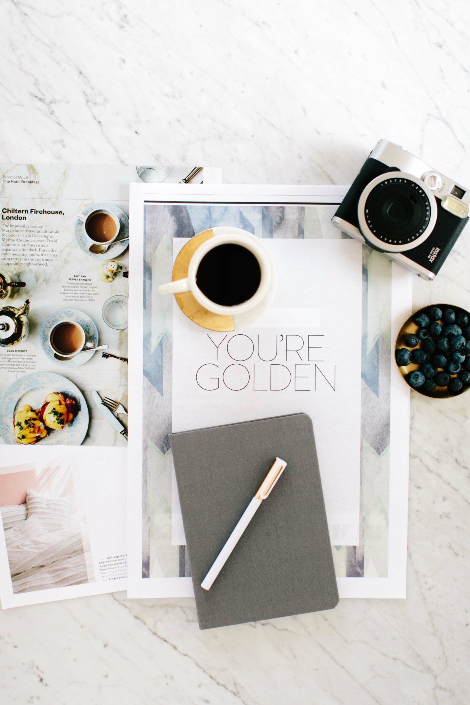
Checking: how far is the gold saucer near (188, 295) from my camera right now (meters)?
approx. 0.498 meters
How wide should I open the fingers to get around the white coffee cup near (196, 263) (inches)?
approx. 2.9 inches
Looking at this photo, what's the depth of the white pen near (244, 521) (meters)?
approx. 0.502 meters
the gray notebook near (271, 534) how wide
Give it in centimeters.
approx. 14.5 centimeters
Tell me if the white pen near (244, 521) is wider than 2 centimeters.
nope
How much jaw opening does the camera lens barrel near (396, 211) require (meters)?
approx. 0.076 meters
